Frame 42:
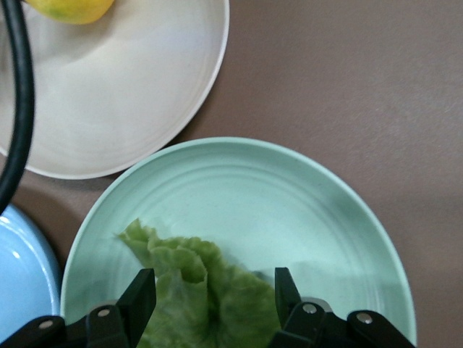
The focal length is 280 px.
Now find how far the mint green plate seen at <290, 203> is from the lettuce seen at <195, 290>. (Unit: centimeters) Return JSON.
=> {"value_cm": 7}
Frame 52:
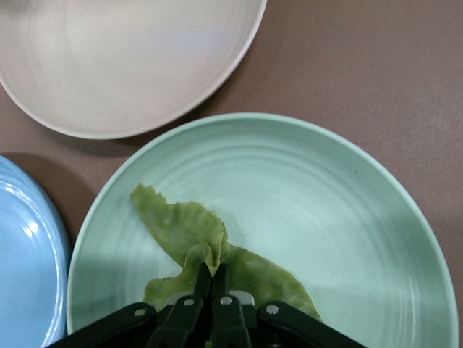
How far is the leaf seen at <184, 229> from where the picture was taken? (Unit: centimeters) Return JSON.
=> {"value_cm": 16}
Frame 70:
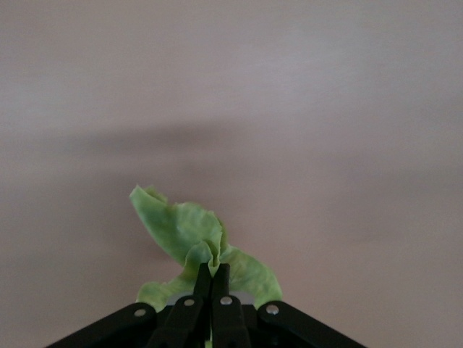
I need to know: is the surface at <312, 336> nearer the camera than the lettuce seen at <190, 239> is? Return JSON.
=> {"value": true}
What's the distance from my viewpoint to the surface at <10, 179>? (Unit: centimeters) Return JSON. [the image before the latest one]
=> {"value_cm": 19}
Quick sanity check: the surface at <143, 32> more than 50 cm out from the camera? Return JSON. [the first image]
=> {"value": false}
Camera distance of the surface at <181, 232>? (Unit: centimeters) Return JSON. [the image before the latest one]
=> {"value_cm": 16}
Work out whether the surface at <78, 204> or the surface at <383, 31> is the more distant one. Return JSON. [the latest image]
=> {"value": "surface at <78, 204>"}
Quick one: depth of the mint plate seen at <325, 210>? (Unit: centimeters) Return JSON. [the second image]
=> {"value_cm": 16}
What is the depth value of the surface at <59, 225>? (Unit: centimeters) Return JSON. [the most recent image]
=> {"value_cm": 39}
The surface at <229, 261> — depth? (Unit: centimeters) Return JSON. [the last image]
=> {"value_cm": 16}
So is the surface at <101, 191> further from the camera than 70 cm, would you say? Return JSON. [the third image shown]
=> {"value": false}
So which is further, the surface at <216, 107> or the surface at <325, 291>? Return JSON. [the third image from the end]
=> {"value": "surface at <216, 107>"}
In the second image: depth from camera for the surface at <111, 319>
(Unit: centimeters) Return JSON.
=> {"value_cm": 10}
